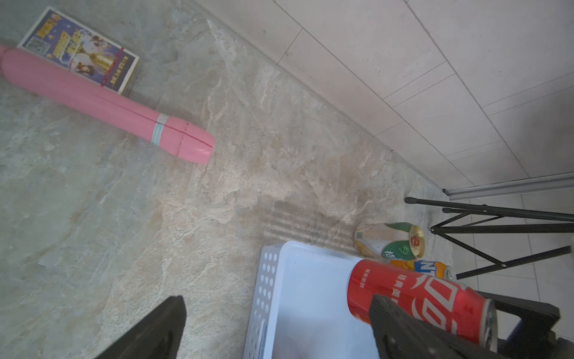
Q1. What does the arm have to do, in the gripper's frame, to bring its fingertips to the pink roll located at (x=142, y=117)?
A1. 15.4 cm left; 5.3 cm up; 17.4 cm forward

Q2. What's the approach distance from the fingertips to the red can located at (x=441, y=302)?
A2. 4.4 cm

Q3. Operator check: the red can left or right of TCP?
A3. Right

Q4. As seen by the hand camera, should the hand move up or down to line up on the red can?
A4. Down

